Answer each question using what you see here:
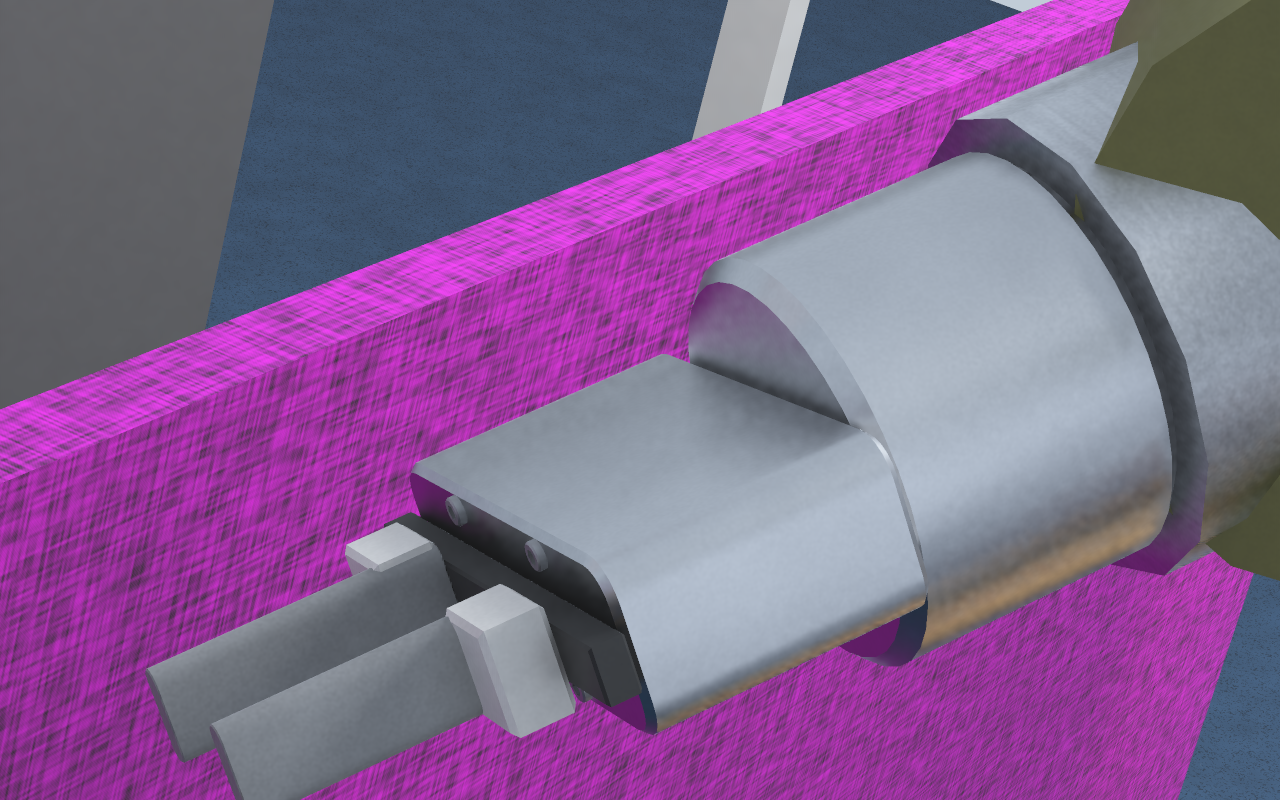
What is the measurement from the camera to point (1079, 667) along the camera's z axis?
1492 millimetres

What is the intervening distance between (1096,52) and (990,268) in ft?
2.073

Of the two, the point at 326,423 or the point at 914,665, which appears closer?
the point at 326,423

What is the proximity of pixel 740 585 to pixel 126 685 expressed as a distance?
0.237m

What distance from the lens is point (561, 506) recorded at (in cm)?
55.1

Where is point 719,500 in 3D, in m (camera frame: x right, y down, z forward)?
(0.012, 0.015, 0.533)

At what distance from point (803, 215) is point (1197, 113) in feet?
1.405

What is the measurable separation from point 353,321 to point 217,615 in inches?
2.74

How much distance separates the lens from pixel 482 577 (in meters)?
0.562

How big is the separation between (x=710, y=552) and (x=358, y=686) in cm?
5.6

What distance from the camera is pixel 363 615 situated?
0.569 metres

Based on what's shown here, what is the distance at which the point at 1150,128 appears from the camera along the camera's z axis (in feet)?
1.845

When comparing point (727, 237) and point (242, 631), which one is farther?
point (727, 237)

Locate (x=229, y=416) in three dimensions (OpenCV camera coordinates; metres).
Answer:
(-0.083, 0.003, 0.729)

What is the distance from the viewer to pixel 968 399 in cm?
55.1

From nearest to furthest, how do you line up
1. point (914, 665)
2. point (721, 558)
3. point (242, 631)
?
point (721, 558) < point (242, 631) < point (914, 665)

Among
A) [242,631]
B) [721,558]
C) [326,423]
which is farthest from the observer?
[326,423]

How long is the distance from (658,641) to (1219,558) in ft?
3.827

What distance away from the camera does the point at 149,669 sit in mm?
559

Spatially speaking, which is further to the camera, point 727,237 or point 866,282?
point 727,237

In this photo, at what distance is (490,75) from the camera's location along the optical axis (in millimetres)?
4737

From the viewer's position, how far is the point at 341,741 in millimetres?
534

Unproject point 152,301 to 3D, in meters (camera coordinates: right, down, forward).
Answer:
(-0.314, -0.064, 2.328)
